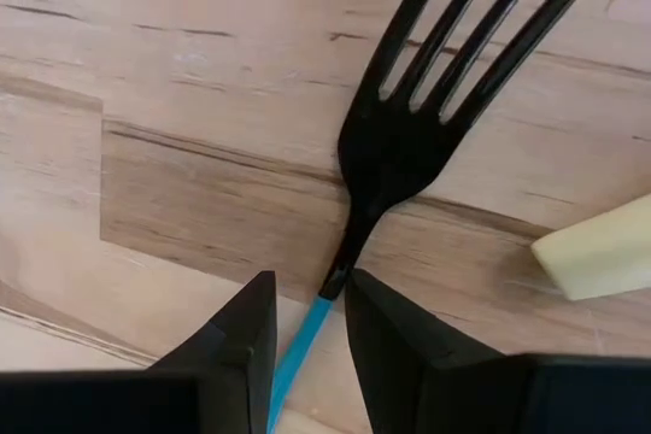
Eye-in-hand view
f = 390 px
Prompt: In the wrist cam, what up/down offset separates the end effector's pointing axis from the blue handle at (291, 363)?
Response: down 1.3 inches

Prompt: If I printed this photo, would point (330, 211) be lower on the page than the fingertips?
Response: no

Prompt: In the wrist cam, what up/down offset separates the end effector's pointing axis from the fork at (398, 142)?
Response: up 1.6 inches

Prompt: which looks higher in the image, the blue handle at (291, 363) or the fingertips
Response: the fingertips

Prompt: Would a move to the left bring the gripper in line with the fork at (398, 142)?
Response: no

